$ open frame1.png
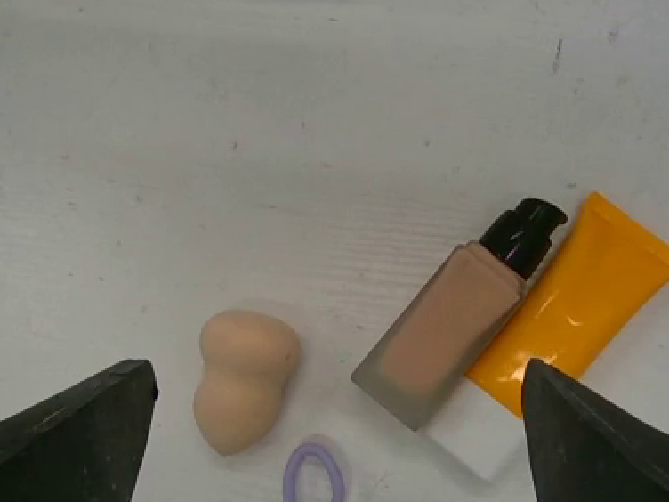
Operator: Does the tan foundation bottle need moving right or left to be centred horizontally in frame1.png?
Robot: left
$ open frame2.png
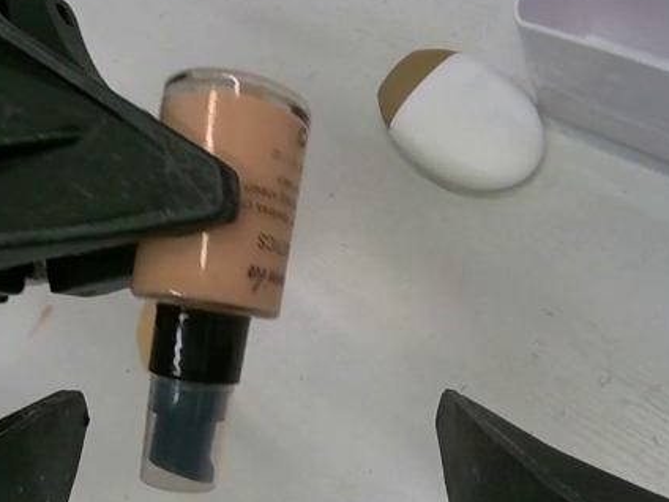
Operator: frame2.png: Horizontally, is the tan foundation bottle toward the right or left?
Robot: left
